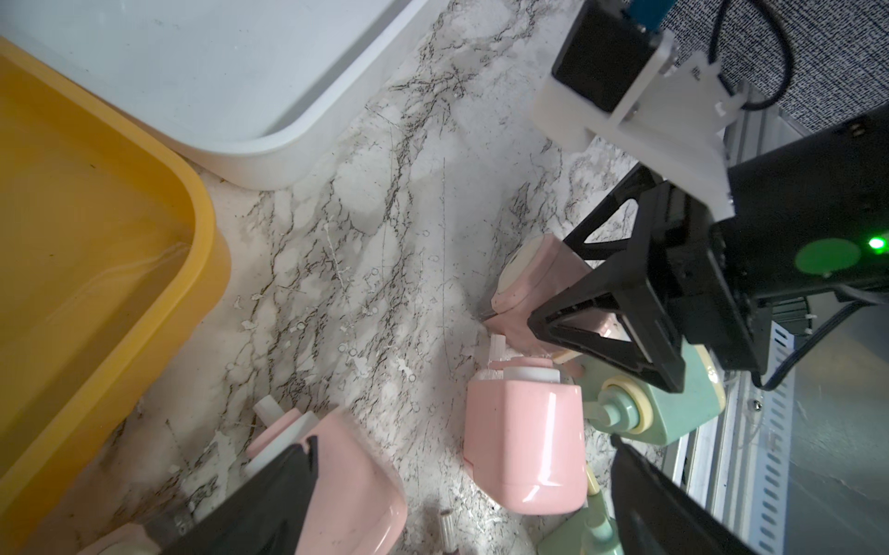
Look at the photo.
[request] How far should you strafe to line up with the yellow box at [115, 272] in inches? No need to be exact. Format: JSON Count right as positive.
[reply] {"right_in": -8}
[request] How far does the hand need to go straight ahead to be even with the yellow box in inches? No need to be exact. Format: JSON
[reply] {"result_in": 4}
